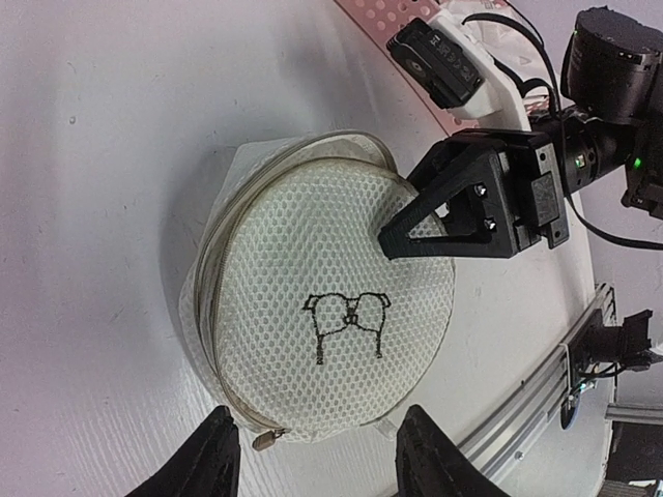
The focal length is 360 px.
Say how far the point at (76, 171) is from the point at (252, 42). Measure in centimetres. It's about 15.8 cm.
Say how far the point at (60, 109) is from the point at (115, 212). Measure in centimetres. It's about 7.7 cm.
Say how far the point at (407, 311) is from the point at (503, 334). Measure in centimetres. It's about 22.3 cm.
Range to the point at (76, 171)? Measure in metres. The point at (76, 171) sits about 0.166 m away.
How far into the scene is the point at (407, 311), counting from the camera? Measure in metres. 0.204 m from the camera.
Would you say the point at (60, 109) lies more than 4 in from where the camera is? Yes.
